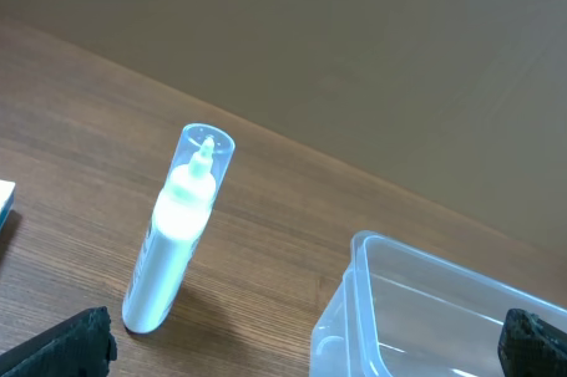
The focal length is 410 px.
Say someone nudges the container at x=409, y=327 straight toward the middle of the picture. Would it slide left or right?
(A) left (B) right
A
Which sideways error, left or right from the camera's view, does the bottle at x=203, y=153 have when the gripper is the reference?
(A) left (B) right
A
